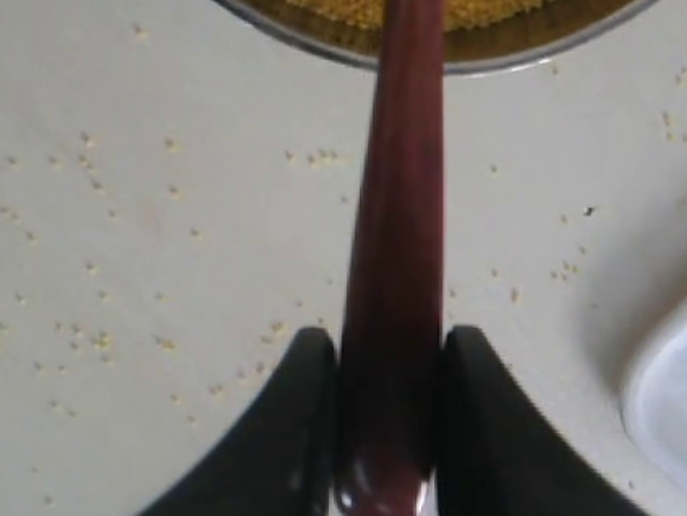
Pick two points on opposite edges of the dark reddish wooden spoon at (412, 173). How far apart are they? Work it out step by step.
Physical span ≈ 1.1 cm
Endpoints: (365, 170), (443, 175)
Span in pixels = √((443 − 365)² + (175 − 170)²) = 78 px
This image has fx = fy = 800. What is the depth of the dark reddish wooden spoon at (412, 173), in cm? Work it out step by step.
Distance = focal length × physical span / span in pixels = 800 × 1.1 / 78 = 11.3 cm
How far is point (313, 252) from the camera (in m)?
0.227
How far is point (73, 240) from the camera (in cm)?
21.3
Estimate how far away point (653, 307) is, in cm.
25.4
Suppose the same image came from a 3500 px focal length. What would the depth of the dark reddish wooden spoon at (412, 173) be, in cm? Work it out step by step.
Distance = focal length × physical span / span in pixels = 3500 × 1.1 / 78 = 49.4 cm
